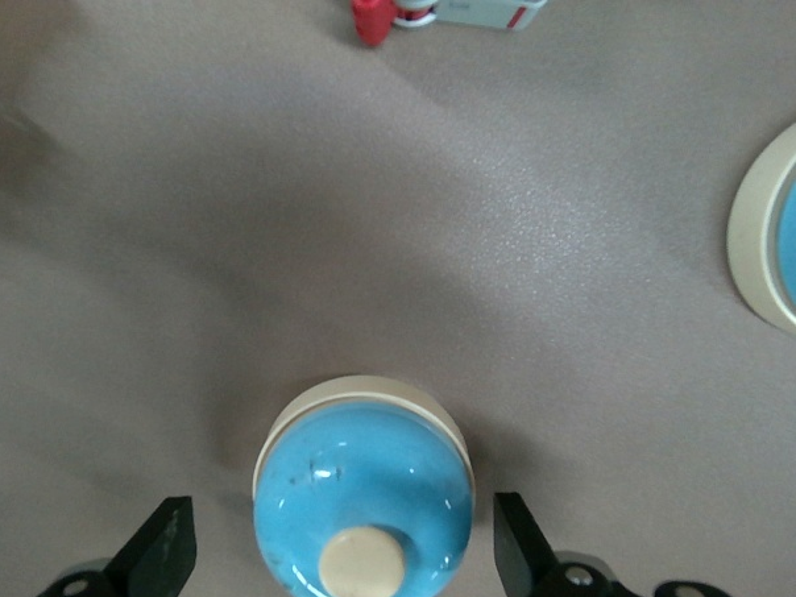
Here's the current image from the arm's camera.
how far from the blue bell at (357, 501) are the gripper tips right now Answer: About 4.9 centimetres.
